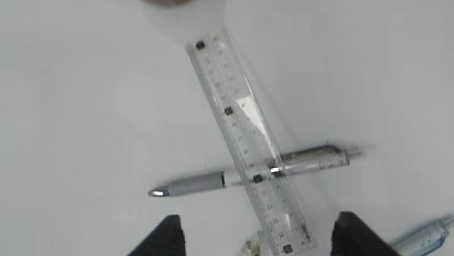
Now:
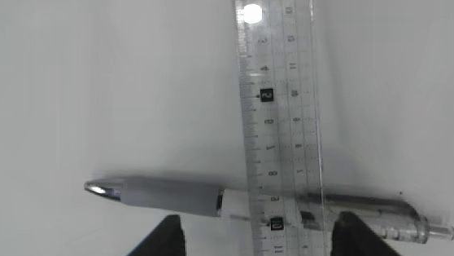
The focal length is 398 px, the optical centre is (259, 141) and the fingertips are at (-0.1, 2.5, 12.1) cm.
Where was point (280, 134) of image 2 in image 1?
[243, 129]
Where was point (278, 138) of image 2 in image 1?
[242, 131]
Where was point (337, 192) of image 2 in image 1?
[286, 151]
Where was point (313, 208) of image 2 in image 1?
[275, 163]
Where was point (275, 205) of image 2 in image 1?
[253, 169]
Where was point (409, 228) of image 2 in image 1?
[336, 158]
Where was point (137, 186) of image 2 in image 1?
[177, 184]
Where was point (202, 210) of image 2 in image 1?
[215, 186]
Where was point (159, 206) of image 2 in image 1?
[191, 191]
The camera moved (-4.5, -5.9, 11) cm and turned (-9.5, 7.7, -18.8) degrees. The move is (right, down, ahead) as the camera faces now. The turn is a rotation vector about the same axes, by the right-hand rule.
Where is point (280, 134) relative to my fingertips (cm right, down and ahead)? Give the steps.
In image 1: (243, 129)
Lens distortion: small
Without the rotation = (243, 129) rotated by (9.5, -7.7, 18.8) degrees = (205, 49)
Disparity in y = 49 - 134 = -85 px
Pixels from centre = 49 - 141 = -92 px
Depth = (focal length * move down - pixels from centre * move ahead) / disparity = (398 * (-5.9) - (-92) * 11) / (-85) = (-2348.2 - (-1012)) / (-85) = -1336.2 / (-85) = 15.7 cm
Right of the camera = (x - centre x) * depth / focal length = (280 - 259) * 15.7 / 398 = 0.8 cm
Down from the camera = (y - centre y) * depth / focal length = (134 - 141) * 15.7 / 398 = -0.3 cm
From the fingertips = (right, down, depth) - fingertips = (0.8, -0.3, 15.7) - (-0.1, 2.5, 12.1) = (0.9, -2.8, 3.6) cm
Would closing now pinch that exact spot? no
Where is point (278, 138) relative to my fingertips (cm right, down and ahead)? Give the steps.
In image 1: (242, 131)
Lens distortion: small
Without the rotation = (242, 131) rotated by (9.5, -7.7, 18.8) degrees = (203, 50)
Disparity in y = 50 - 138 = -88 px
Pixels from centre = 50 - 141 = -91 px
Depth = (focal length * move down - pixels from centre * move ahead) / disparity = (398 * (-5.9) - (-91) * 11) / (-88) = (-2348.2 - (-1001)) / (-88) = -1347.2 / (-88) = 15.3 cm
Right of the camera = (x - centre x) * depth / focal length = (278 - 259) * 15.3 / 398 = 0.7 cm
Down from the camera = (y - centre y) * depth / focal length = (138 - 141) * 15.3 / 398 = -0.1 cm
From the fingertips = (right, down, depth) - fingertips = (0.7, -0.1, 15.3) - (-0.1, 2.5, 12.1) = (0.8, -2.6, 3.2) cm
Would closing now pinch that exact spot? no
